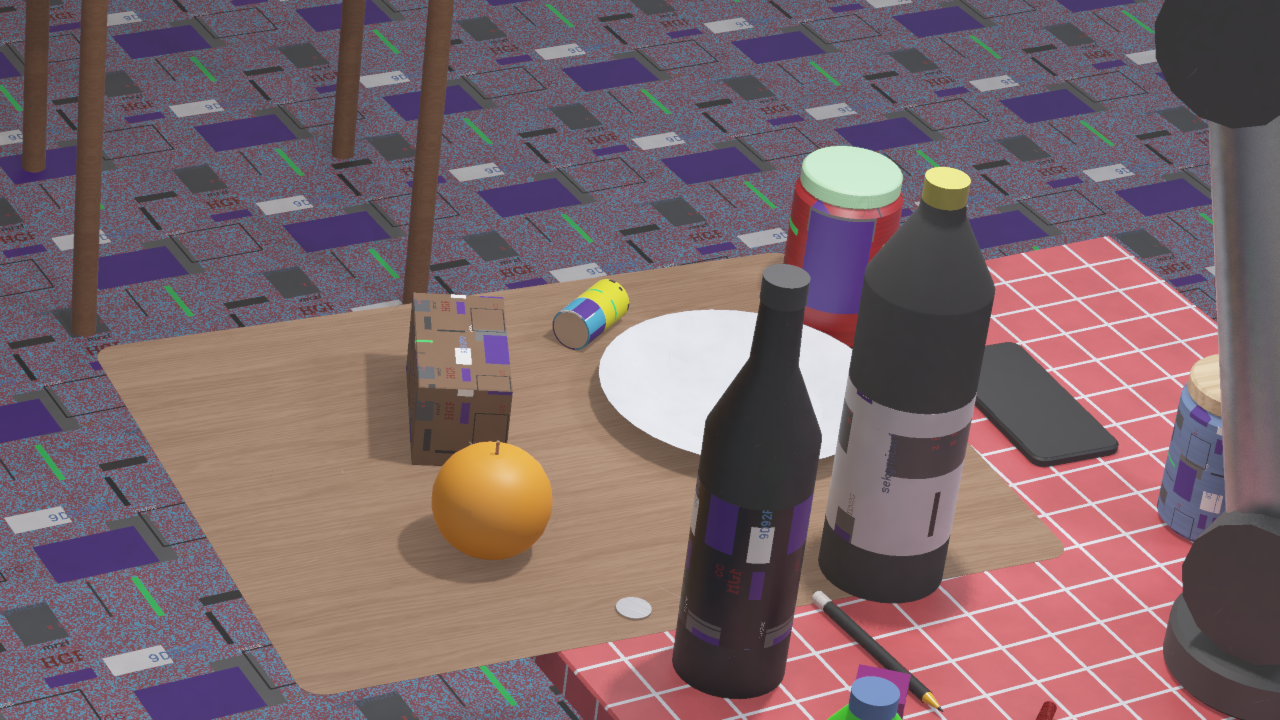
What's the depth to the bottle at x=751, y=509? About 2.30 metres
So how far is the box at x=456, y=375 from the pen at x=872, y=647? About 0.36 metres
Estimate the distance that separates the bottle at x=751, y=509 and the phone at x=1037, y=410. About 0.48 metres
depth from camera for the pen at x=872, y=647 About 2.44 metres
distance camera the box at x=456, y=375 About 2.56 metres
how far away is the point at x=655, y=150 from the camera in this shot About 4.56 metres
